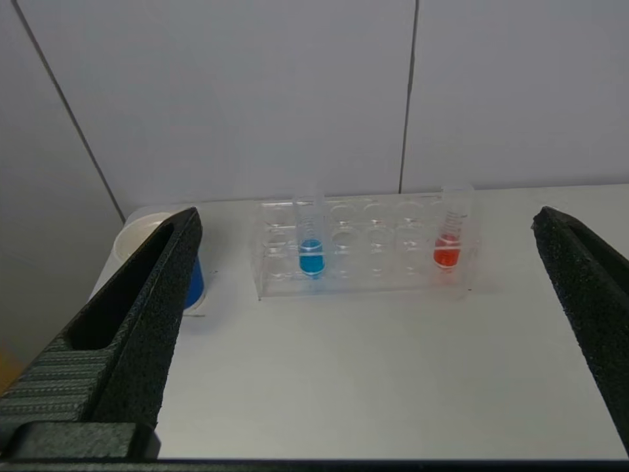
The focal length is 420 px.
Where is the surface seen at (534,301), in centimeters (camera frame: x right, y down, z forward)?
(24.5, 7.2, 45.8)

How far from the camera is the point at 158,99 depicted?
503mm

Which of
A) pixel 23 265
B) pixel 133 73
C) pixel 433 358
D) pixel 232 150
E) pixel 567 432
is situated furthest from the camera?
pixel 23 265

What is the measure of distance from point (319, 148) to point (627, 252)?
15.89 inches

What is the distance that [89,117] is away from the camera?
1.715 ft

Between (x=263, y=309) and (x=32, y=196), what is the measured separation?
1.352 ft

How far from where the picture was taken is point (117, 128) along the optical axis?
53.5cm

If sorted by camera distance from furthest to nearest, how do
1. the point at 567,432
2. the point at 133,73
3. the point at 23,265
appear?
the point at 23,265
the point at 133,73
the point at 567,432

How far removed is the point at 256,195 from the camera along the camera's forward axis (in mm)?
611

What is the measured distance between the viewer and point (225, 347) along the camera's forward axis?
1.472 feet

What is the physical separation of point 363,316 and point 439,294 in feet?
0.303

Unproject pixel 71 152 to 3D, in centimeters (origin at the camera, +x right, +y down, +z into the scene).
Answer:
(-31.6, -10.9, 56.2)

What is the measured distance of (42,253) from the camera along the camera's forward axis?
723 millimetres

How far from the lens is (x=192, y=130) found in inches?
21.03

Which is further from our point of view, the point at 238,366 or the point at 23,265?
the point at 23,265

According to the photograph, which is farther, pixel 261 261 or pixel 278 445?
pixel 261 261

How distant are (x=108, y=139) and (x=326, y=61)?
0.295 meters

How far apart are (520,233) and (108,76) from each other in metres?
0.535

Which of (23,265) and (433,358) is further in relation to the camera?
(23,265)

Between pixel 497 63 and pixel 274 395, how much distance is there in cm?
43.0

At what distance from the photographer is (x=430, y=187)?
23.46 inches

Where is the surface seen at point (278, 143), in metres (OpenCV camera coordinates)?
(-0.046, -0.119, 0.548)

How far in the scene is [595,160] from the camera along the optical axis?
22.41 inches
